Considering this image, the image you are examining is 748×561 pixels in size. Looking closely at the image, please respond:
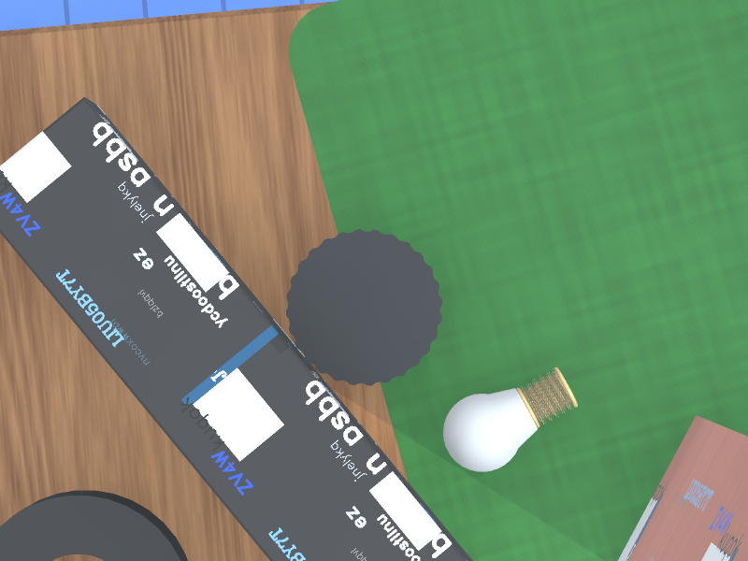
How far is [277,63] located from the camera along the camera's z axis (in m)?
0.774

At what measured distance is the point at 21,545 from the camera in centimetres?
75.5

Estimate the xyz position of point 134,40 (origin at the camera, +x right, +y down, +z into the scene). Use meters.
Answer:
(-0.073, -0.073, 0.774)

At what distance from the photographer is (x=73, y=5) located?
1498 millimetres

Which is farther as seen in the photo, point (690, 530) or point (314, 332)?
point (314, 332)

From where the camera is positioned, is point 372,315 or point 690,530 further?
point 372,315

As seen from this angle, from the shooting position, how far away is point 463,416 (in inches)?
29.67

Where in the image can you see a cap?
(364, 307)

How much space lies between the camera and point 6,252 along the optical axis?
0.774 m

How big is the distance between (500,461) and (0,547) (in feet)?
0.492

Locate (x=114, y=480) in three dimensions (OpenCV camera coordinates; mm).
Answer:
(-79, 60, 774)

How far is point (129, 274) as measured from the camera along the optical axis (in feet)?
2.412

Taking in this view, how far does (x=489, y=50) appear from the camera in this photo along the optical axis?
2.539 ft

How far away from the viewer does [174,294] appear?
0.735m

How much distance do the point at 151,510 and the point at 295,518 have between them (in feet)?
0.195

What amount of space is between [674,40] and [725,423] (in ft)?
0.383

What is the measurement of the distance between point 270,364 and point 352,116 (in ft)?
0.284
